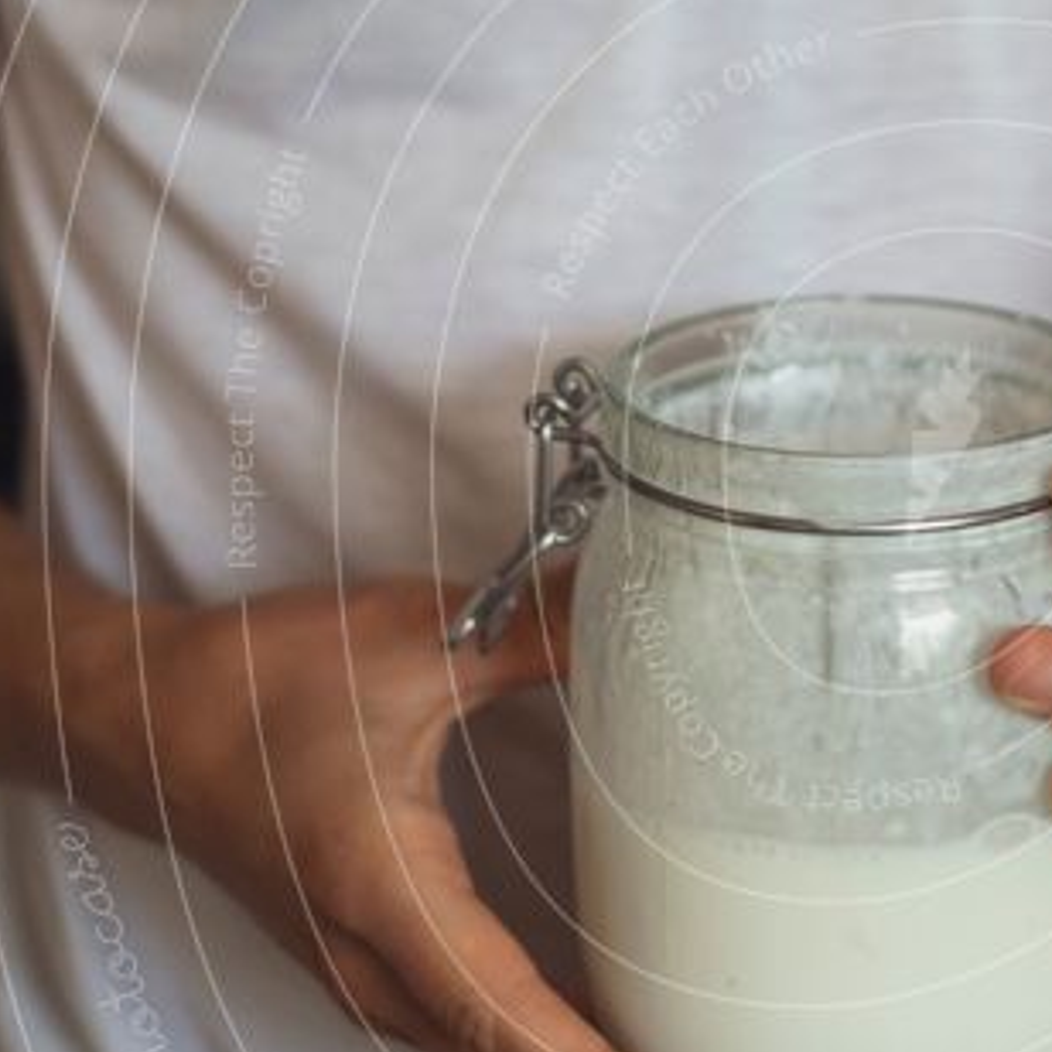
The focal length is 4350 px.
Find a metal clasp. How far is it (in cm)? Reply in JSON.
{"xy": [548, 500], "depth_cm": 84.4}
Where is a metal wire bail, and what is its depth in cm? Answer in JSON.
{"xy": [599, 473], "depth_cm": 83.6}
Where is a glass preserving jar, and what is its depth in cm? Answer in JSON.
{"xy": [927, 531], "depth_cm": 79.2}
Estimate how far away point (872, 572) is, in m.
0.793
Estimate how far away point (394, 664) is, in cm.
87.1
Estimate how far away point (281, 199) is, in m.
0.934
